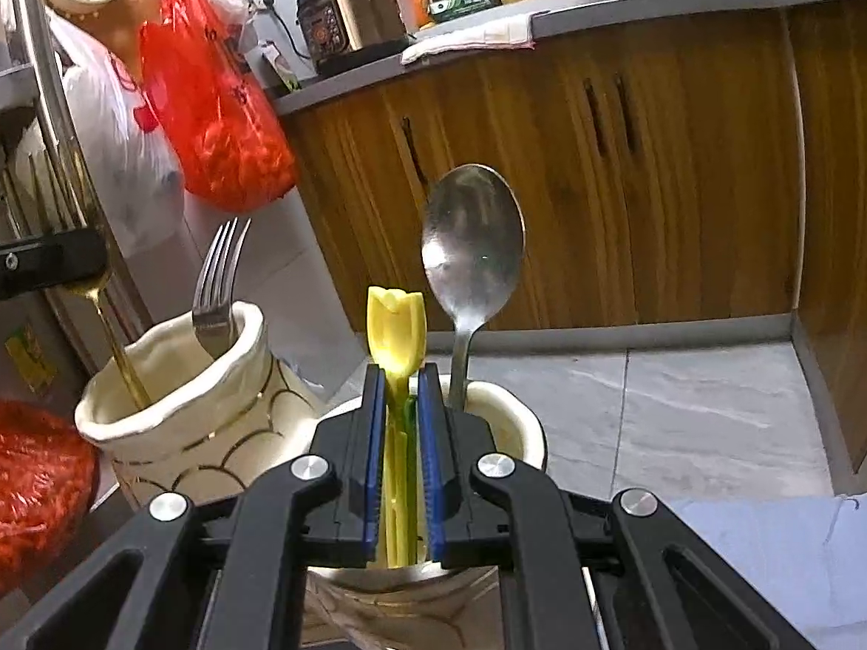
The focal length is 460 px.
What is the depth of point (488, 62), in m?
0.823
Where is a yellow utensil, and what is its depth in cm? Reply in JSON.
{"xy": [396, 347], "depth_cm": 13.2}
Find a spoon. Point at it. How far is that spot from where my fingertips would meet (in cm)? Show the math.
Where the fingertips would meet: pixel (401, 395), depth ≈ 12.9 cm
Spoon: pixel (474, 244), depth ≈ 14.0 cm
Ahead = object depth − fingertip depth = 14.0 − 12.9 = 1.1 cm
Right of the fingertips ≈ 2.3 cm
Down from the fingertips ≈ -4.4 cm
Distance = √(ahead² + right² + down²) = √(1.1² + 2.3² + (-4.4)²) = 5.1 cm
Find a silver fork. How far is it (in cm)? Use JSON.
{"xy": [219, 281], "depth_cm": 17.7}
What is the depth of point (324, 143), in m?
1.079
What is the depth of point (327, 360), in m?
1.241
